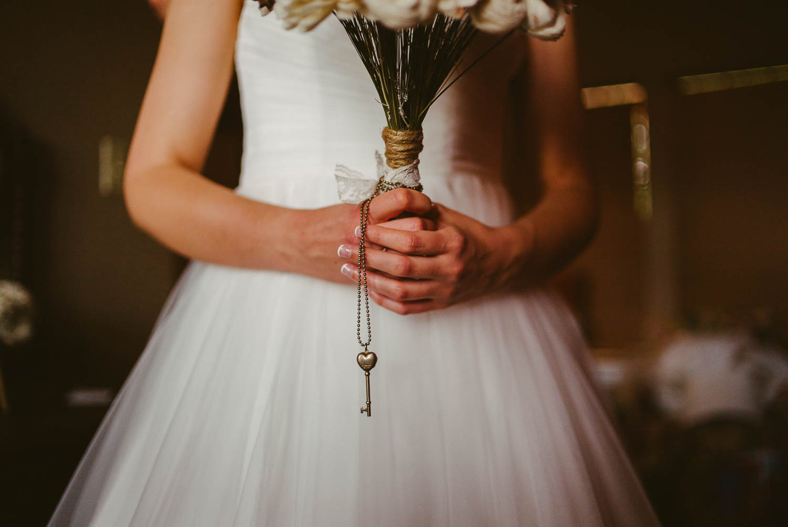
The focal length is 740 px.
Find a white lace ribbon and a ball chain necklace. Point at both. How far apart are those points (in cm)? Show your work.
White lace ribbon: at (367, 184), depth ≈ 64.9 cm
Ball chain necklace: at (367, 355), depth ≈ 62.9 cm
Gap across the image ≈ 14.8 cm
Depth gap = 64.9 − 62.9 = 2.0 cm
Straight-line distance = √(gap across the image² + depth gap²) = √(14.8² + 2.0²) = 14.9 cm
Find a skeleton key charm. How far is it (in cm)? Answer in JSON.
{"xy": [367, 366], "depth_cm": 62.6}
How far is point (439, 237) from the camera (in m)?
0.622
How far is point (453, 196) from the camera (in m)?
0.804
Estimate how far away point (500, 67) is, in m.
0.870
